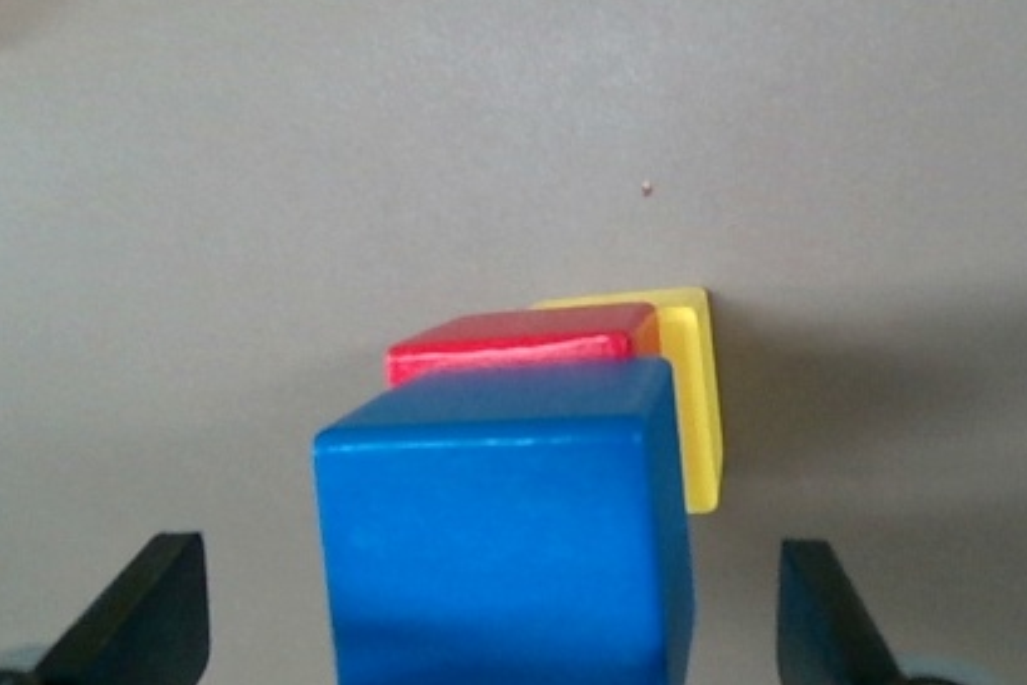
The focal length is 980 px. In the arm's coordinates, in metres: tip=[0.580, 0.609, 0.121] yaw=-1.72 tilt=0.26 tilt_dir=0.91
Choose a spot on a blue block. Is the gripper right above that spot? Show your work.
Blue block: pixel (504, 555)
Where the gripper would land: (503, 565)
Offset right in the image ≈ 0.008 m
Offset up in the image ≈ 0.010 m
Image right, in the arm's axes = (cos(yaw), sin(yaw)) = (cos(-1.72), sin(-1.72)) = (-0.149, -0.989)
Image up, in the arm's axes = (-sin(yaw), cos(yaw)) = (0.989, -0.149)
Move = offset right × image right + offset up × image up = 0.008 × (-0.149, -0.989) + 0.010 × (0.989, -0.149) = (0.009, -0.009) m
New position = tip + move = (0.580, 0.609) + (0.009, -0.009) = (0.589, 0.600) m
Distance to move = √(0.009² + (-0.009)²) = 0.013 m
Lined up (within 0.02 m)? 0.013 < 0.02, so yes
